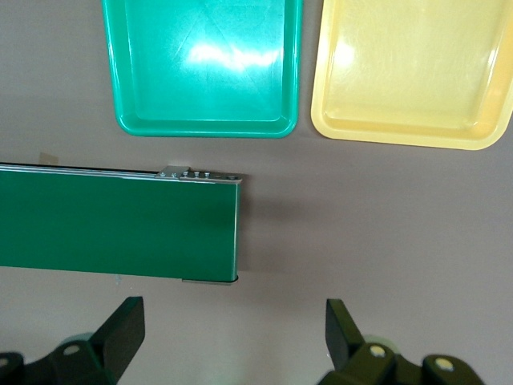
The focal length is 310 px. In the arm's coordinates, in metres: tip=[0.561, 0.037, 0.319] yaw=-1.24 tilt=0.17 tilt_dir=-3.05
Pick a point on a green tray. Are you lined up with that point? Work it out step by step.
Green tray: at (205, 67)
Spot straight below the gripper: (257, 173)
Offset right in the picture ≈ -0.071 m
Offset up in the picture ≈ 0.151 m
Picture right, in the arm's axes = (cos(yaw), sin(yaw)) = (cos(-1.24), sin(-1.24)) = (0.325, -0.946)
Picture up, in the arm's axes = (-sin(yaw), cos(yaw)) = (0.946, 0.325)
Move = offset right · picture right + offset up · picture up = -0.071 · (0.325, -0.946) + 0.151 · (0.946, 0.325) = (0.120, 0.116) m
Goal = tip + move = (0.561, 0.037) + (0.120, 0.116) = (0.681, 0.153) m
Distance to move = √(0.120² + 0.116²) = 0.167 m
Lined up (within 0.02 m)? 0.167 ≥ 0.02, so no
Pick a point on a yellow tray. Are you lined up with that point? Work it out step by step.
Yellow tray: at (412, 72)
Spot straight below the gripper: (257, 173)
Offset right in the picture ≈ 0.212 m
Offset up in the picture ≈ 0.142 m
Picture right, in the arm's axes = (cos(yaw), sin(yaw)) = (cos(-1.24), sin(-1.24)) = (0.325, -0.946)
Picture up, in the arm's axes = (-sin(yaw), cos(yaw)) = (0.946, 0.325)
Move = offset right · picture right + offset up · picture up = 0.212 · (0.325, -0.946) + 0.142 · (0.946, 0.325) = (0.203, -0.154) m
Goal = tip + move = (0.561, 0.037) + (0.203, -0.154) = (0.764, -0.117) m
Distance to move = √(0.203² + (-0.154)²) = 0.255 m
Lined up (within 0.02 m)? 0.255 ≥ 0.02, so no
